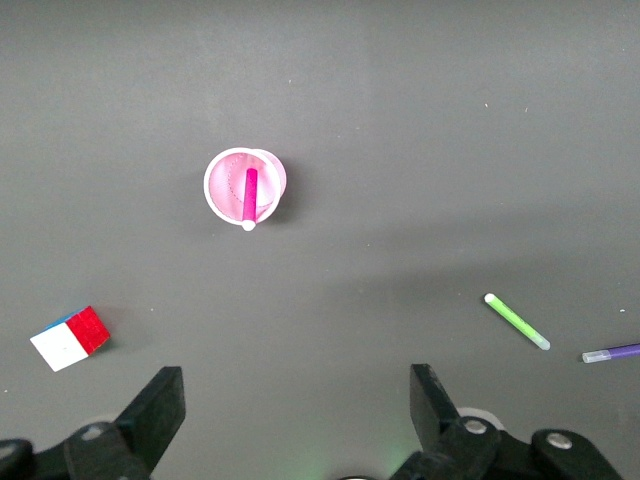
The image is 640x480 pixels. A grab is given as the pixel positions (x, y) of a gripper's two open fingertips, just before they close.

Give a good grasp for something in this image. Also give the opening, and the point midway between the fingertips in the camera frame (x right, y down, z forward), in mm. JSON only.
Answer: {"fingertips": [[50, 318], [93, 356]], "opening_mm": 84, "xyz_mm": [-377, 141, 577]}

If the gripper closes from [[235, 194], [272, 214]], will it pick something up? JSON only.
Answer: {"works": false, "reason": "blocked"}

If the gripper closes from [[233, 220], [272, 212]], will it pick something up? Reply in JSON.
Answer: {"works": true}

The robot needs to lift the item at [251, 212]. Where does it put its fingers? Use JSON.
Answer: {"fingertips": [[237, 204], [263, 200]]}

